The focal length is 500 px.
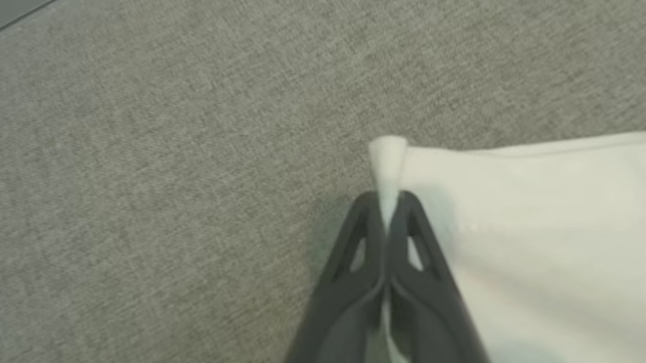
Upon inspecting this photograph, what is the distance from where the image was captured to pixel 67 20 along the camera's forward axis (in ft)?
0.537

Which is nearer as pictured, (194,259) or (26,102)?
(194,259)

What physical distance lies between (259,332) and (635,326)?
0.089m

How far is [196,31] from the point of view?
15.6cm

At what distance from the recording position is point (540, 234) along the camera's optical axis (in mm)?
119

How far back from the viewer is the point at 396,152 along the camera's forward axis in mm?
126

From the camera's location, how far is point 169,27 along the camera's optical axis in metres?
0.158

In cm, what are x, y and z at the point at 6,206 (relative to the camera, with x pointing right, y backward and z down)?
(-8.7, -14.5, 0.7)

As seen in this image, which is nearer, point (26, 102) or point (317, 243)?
point (317, 243)

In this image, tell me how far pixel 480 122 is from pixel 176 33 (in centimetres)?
9.5

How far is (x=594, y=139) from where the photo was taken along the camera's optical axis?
0.414ft

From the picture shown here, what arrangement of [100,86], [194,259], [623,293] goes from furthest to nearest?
[100,86]
[194,259]
[623,293]

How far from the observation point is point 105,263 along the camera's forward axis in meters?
0.136

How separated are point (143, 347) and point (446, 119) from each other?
0.098m

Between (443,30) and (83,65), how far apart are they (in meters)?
0.109

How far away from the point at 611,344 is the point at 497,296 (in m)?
0.028

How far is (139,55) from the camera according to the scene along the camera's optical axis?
0.512 ft

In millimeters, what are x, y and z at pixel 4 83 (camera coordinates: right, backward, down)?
(-97, -160, -30)

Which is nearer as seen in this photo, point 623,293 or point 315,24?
point 623,293

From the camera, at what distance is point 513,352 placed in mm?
109

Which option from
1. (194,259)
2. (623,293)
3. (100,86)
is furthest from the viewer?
(100,86)

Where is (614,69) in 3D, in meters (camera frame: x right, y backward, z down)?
(0.082, -0.132, -0.032)

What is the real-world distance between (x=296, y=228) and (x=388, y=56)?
0.056m
